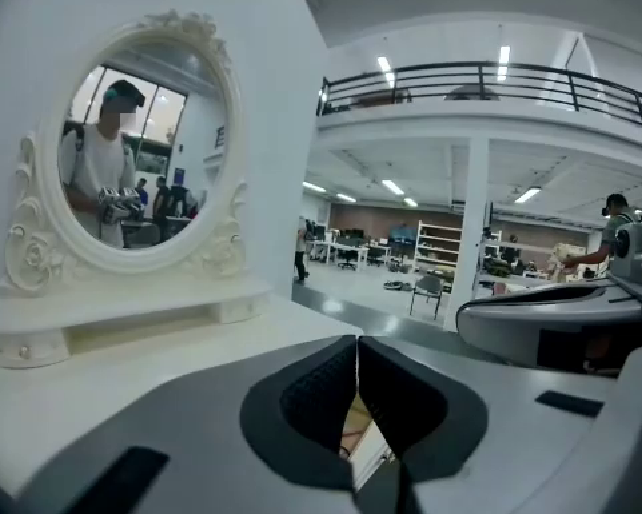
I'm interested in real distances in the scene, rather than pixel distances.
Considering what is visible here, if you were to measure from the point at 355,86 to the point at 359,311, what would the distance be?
377.8cm

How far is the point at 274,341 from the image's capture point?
0.515 meters

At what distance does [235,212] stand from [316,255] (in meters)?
5.237

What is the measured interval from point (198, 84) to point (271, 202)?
18.92 inches

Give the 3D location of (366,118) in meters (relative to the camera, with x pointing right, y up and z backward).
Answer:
(0.607, 2.033, -2.466)

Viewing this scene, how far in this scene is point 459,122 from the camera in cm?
177.9

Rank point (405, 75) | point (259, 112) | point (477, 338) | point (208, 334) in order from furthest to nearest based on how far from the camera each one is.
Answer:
point (405, 75), point (259, 112), point (208, 334), point (477, 338)

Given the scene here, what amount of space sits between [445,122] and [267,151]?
248.8 centimetres

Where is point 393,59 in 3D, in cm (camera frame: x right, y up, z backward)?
(105.3, 325.0, -223.3)

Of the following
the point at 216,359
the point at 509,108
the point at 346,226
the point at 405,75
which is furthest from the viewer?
the point at 346,226

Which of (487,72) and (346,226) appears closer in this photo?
(487,72)

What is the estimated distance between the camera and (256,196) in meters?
0.716

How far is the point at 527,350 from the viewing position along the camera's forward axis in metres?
0.060

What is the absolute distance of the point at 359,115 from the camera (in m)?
2.529

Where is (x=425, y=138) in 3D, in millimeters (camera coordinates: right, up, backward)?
(1343, 1578, -2138)

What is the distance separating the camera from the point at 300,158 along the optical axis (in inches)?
34.65

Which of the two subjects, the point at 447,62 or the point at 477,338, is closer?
the point at 477,338

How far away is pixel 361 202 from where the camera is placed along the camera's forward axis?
469.8 cm

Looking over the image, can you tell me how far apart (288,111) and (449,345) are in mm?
2638

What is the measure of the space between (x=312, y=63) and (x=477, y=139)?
219.5cm

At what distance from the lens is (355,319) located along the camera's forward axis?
8.806 feet

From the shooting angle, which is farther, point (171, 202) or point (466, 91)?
point (466, 91)

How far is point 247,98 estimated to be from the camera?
0.550 m
